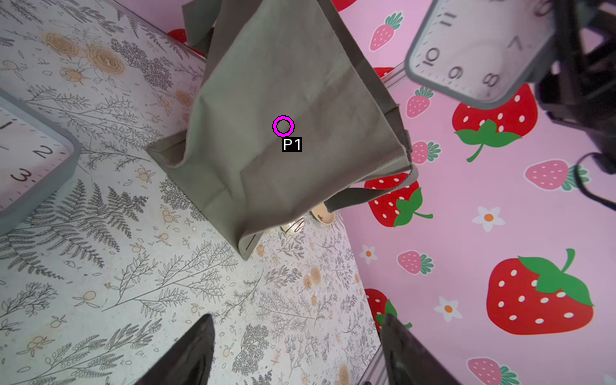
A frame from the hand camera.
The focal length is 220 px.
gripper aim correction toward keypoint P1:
Left 21 millimeters, up 44 millimeters
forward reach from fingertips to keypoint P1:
206 millimeters
